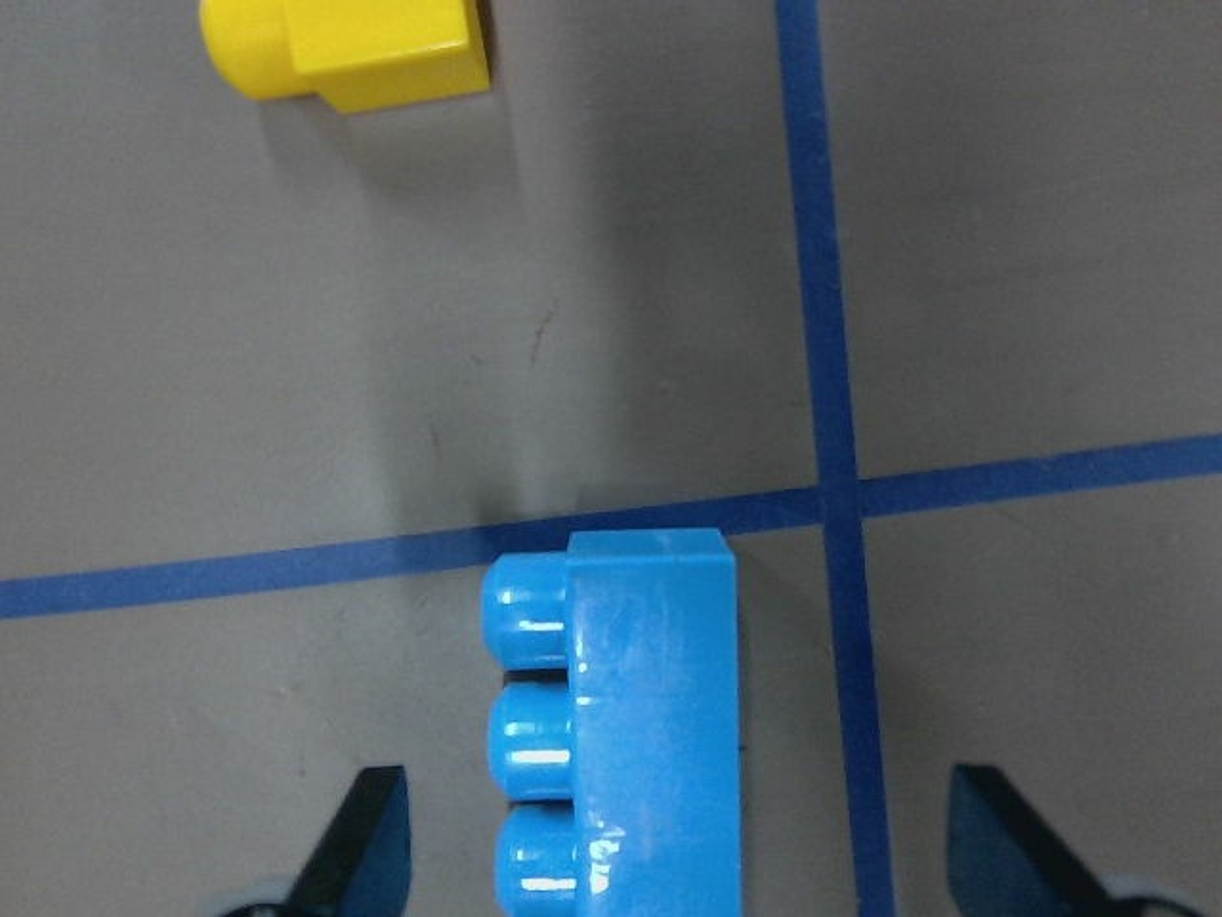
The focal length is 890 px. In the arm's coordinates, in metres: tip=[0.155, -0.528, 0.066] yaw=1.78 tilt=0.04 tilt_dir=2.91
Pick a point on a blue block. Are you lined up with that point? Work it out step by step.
Blue block: at (617, 753)
Spot straight below the gripper: (670, 706)
Gap right in the picture ≈ -0.012 m
Gap up in the picture ≈ -0.011 m
Picture right, in the arm's axes = (cos(yaw), sin(yaw)) = (cos(1.78), sin(1.78)) = (-0.208, 0.978)
Picture up, in the arm's axes = (-sin(yaw), cos(yaw)) = (-0.978, -0.208)
Move = gap right × picture right + gap up × picture up = -0.012 × (-0.208, 0.978) + (-0.011) × (-0.978, -0.208) = (0.013, -0.009) m
Target = tip + move = (0.155, -0.528) + (0.013, -0.009) = (0.168, -0.537) m
Length of the move = √(0.013² + (-0.009)²) = 0.016 m
Lined up (within 0.02 m)? 0.016 < 0.02, so yes
